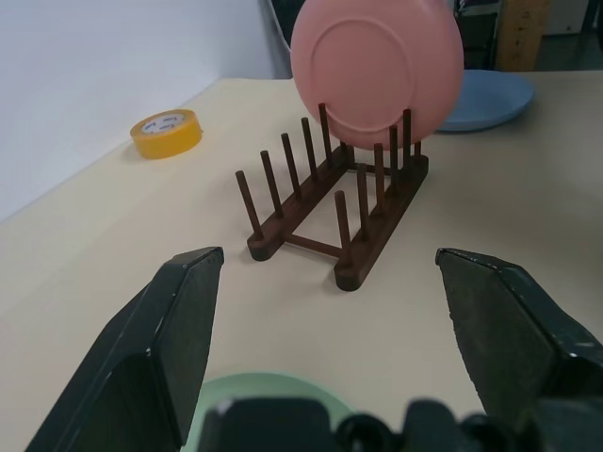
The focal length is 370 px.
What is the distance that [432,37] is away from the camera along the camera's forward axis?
30.5 centimetres

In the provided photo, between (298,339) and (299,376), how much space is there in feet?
0.10

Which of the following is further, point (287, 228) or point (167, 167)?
point (167, 167)

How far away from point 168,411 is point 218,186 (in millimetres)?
431

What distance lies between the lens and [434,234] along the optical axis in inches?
13.55

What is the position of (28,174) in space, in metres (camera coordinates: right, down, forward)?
(-0.393, -0.079, 0.530)

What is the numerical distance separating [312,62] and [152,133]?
0.33 m

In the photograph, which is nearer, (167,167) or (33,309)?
(33,309)

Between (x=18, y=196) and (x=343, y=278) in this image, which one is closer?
(x=343, y=278)

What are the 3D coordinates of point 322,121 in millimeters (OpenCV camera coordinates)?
(22, -111, 387)

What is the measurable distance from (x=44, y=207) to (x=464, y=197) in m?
0.55

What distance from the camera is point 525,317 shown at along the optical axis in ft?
0.22

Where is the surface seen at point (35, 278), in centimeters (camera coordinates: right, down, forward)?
(-28.6, 5.3, 39.5)

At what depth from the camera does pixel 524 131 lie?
45.0 cm

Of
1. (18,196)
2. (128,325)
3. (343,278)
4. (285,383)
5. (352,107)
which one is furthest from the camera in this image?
(18,196)

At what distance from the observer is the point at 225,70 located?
844 mm

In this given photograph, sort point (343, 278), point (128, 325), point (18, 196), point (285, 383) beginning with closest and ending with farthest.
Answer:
point (128, 325) < point (285, 383) < point (343, 278) < point (18, 196)

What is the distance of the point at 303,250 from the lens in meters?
0.36

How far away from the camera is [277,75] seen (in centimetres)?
101.7

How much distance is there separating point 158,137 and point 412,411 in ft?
1.91

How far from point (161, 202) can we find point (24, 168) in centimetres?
22.9

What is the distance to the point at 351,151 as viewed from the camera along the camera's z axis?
0.46 m

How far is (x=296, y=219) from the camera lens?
0.38 metres
